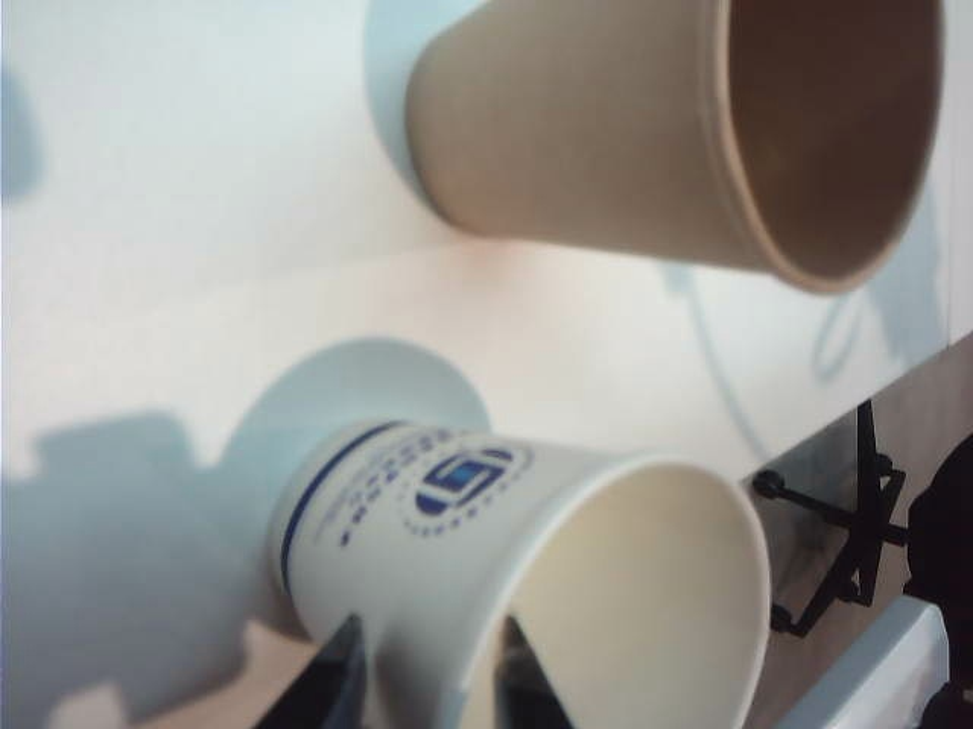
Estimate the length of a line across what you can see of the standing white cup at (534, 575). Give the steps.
True span ~ 10.2 cm
Edge pixels: (275, 575), (768, 575)
Apparent span = 768 - 275 = 493 px
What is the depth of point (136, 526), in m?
0.139
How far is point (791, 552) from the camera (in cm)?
182.4
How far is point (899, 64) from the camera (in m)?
0.129
